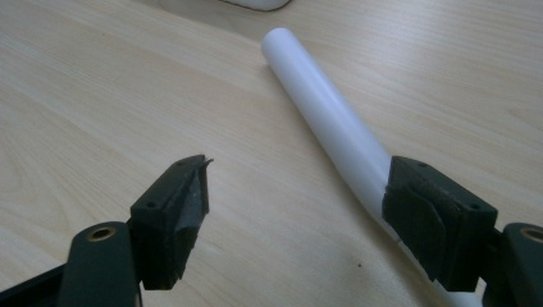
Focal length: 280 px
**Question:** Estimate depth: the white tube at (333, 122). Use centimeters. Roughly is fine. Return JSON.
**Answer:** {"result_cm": 15}

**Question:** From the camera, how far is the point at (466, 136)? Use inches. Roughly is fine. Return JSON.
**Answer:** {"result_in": 6}

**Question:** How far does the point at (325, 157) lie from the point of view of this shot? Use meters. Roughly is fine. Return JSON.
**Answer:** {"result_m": 0.16}

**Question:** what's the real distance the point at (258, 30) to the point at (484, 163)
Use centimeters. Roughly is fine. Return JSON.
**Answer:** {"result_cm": 18}

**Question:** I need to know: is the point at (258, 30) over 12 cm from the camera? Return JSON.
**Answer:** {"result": true}

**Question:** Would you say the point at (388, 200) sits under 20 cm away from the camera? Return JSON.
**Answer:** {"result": true}

